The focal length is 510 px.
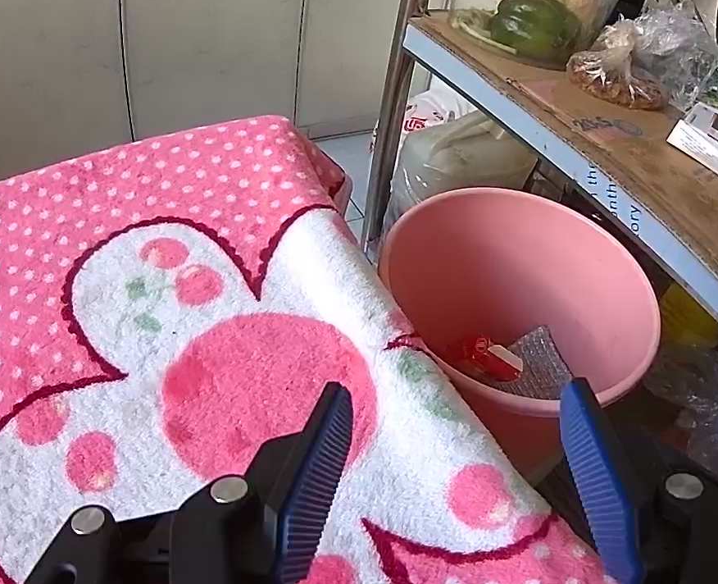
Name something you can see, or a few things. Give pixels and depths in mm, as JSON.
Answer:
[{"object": "pink dotted towel", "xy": [55, 299], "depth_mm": 273}]

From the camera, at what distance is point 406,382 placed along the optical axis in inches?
9.73

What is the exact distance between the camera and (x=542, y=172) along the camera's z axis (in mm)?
721

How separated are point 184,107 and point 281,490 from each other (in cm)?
109.4

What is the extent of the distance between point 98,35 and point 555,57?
0.837m

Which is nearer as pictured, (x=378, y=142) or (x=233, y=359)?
(x=233, y=359)

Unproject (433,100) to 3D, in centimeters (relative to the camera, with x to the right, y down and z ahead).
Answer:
(15.6, -42.3, 105.8)

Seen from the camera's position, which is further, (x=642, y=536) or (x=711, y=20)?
(x=711, y=20)

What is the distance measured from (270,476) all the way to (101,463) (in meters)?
0.175

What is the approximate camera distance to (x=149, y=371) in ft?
0.825

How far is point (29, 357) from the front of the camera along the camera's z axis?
0.246 meters

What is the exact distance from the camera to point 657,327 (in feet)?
1.095

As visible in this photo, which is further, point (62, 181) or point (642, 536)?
point (62, 181)

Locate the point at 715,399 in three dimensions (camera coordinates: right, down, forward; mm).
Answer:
(411, 135, 481)

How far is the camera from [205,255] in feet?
1.013

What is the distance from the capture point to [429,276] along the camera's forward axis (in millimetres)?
444

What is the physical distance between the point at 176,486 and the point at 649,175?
40.7 cm

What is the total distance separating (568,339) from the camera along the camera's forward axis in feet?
1.563
